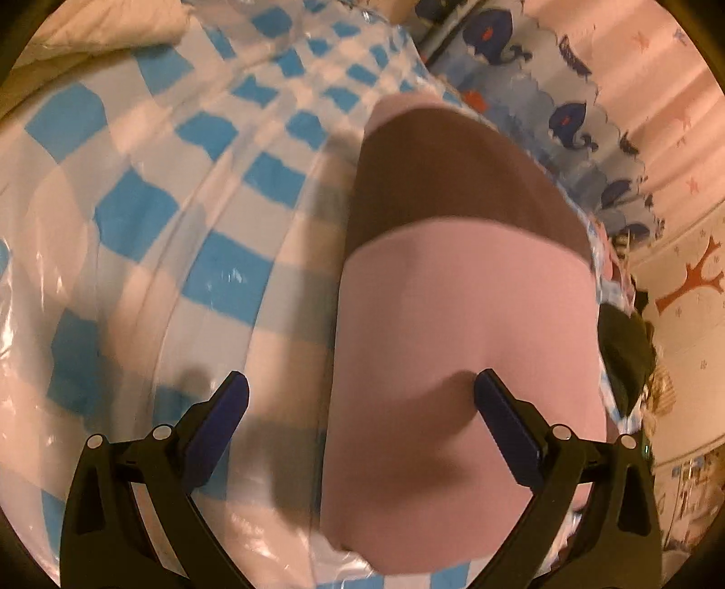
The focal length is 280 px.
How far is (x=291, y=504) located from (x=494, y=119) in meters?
1.14

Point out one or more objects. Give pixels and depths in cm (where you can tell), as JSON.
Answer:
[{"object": "wall", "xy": [688, 281]}, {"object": "curtain", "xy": [567, 122], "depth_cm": 69.0}]

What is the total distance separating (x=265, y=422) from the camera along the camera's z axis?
0.15m

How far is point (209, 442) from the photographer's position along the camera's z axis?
2.77 inches

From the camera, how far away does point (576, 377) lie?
0.12m

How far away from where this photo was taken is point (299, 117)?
11.41 inches

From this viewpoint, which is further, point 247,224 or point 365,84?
point 365,84

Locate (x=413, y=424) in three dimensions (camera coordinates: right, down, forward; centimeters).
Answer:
(2.2, 5.4, 10.7)

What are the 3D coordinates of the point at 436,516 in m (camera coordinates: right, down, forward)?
(0.032, 0.092, 0.086)

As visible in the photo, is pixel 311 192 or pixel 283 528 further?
pixel 311 192

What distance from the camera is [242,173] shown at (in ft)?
0.70

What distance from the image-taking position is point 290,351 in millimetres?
185

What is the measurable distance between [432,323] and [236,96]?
31.3 centimetres

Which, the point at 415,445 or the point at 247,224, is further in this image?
the point at 247,224

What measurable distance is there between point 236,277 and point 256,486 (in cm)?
13.9

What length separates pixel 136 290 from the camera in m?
0.12

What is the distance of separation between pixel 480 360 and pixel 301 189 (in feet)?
0.73

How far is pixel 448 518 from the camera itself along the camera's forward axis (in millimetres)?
84
